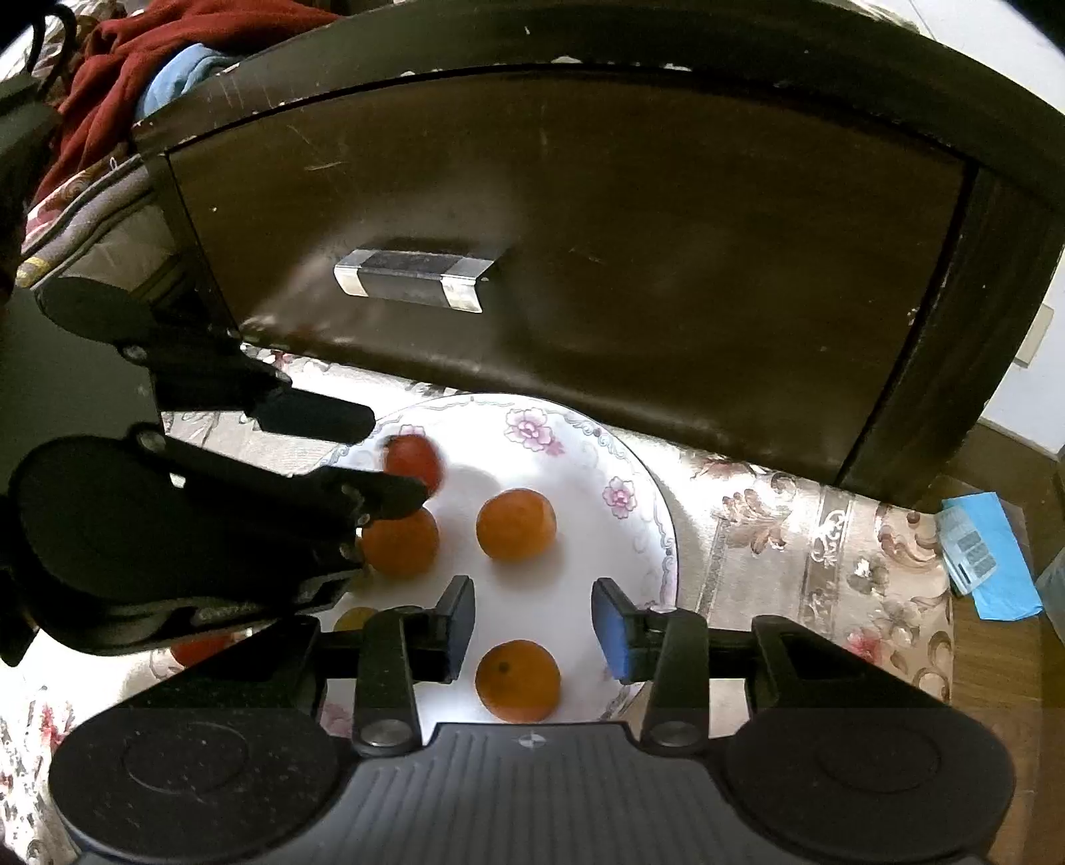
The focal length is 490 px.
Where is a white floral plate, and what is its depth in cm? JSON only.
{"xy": [497, 442], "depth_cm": 24.7}
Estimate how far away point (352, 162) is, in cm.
19.6
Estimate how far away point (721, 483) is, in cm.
22.9
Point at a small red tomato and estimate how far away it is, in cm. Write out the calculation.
Position in the image: (412, 454)
Edges: (385, 444), (442, 473)
Size in pixels = √((442 - 385)² + (473 - 444)²) = 64 px
Actual size ≈ 2.8 cm
Depth = focal length · actual size / size in pixels = 490 · 2.8 / 64 = 21.4 cm
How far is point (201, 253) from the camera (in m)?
0.303
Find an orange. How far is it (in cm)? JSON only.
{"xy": [519, 680], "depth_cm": 16.0}
